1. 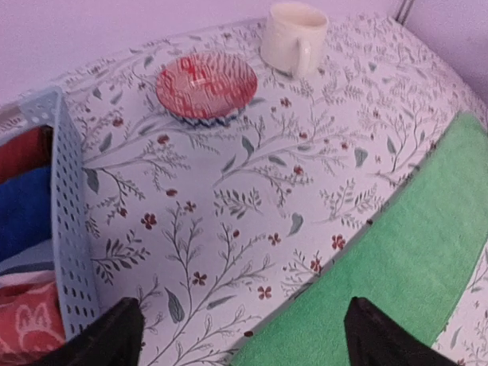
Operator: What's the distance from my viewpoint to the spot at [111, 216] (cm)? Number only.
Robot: 26.5
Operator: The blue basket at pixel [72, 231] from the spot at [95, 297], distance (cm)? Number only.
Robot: 6.6
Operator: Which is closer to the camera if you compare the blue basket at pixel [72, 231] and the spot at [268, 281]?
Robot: blue basket at pixel [72, 231]
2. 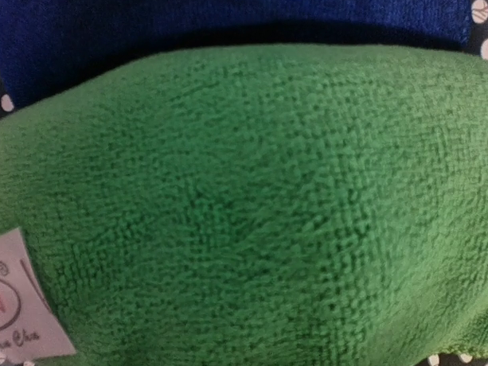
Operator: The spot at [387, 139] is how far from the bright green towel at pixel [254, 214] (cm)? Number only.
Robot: 2.7
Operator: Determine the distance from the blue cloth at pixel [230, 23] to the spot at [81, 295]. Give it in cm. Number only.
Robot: 6.8
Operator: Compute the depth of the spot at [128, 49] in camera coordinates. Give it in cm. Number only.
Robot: 6.0
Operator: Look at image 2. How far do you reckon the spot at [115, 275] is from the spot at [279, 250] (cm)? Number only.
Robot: 2.9
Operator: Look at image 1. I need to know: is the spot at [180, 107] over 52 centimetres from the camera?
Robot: no
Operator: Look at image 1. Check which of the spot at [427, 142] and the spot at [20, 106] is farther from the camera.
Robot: spot at [427, 142]
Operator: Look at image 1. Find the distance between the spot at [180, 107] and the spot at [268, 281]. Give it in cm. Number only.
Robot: 22.6
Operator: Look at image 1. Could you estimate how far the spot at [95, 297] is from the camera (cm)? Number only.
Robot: 21.4
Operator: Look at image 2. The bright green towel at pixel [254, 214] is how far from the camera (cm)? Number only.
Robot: 4.3
